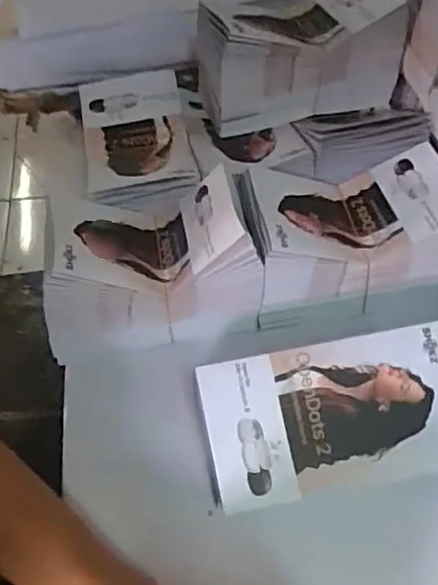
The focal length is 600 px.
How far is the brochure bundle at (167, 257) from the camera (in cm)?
50.0
